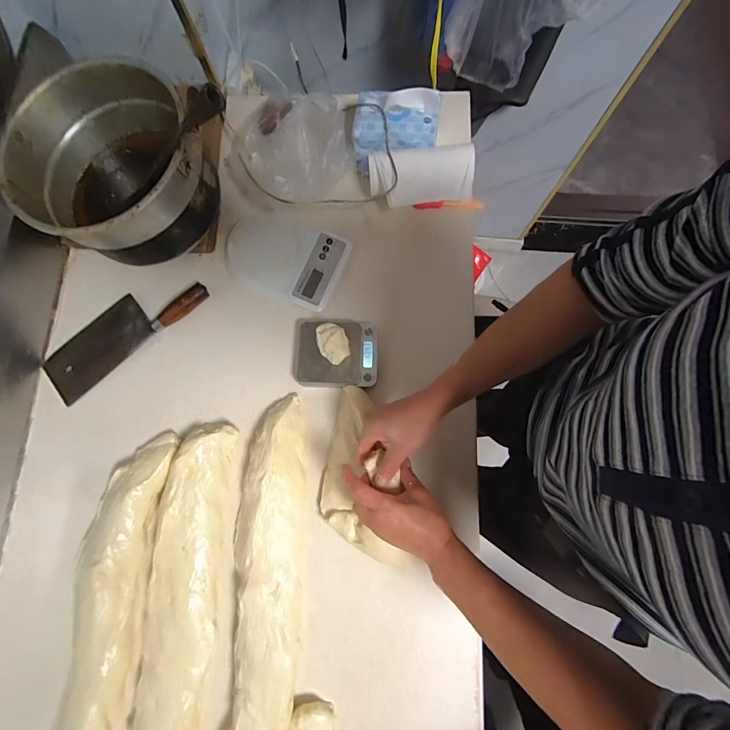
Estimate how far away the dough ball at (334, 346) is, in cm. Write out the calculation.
Endpoints: (332, 322), (332, 365)
Actual size: about 6.6 cm
Size in the image = 365 - 322 = 43 px
Focal length: about 370 px
Depth = focal length * actual size / size in the image = 370 * 6.6 / 43 = 56.8 cm
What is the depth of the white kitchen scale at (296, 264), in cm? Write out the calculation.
Endpoints: (226, 241), (338, 278)
Actual size: about 20.6 cm
Size in the image = sqrt((338 - 226)^2 + (278 - 241)^2) = 118 px
Depth = focal length * actual size / size in the image = 370 * 20.6 / 118 = 64.6 cm
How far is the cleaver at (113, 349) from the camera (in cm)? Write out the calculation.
Endpoints: (57, 392), (198, 282)
Actual size: about 30.5 cm
Size in the image = sqrt((198 - 57)^2 + (392 - 282)^2) = 179 px
Depth = focal length * actual size / size in the image = 370 * 30.5 / 179 = 63.0 cm
